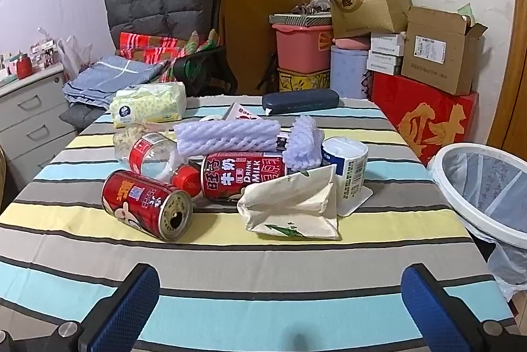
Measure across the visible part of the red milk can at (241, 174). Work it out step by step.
True size ~ 8.0 cm
Opposite edges: (201, 177), (284, 172)
Apparent size = sqrt((284 - 201)**2 + (177 - 172)**2) = 83 px
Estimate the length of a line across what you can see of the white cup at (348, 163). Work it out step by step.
True size ~ 7.2 cm
Opposite edges: (342, 137), (358, 204)
Apparent size = sqrt((358 - 342)**2 + (204 - 137)**2) = 69 px
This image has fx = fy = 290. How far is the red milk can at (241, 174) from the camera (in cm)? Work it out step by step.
Distance = focal length * true size / apparent size = 290 * 8.0 / 83 = 28.0 cm
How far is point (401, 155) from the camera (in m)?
0.38
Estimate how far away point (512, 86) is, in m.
0.73
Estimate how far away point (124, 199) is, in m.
0.23
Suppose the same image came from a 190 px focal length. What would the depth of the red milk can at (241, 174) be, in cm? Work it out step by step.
Distance = focal length * true size / apparent size = 190 * 8.0 / 83 = 18.3 cm
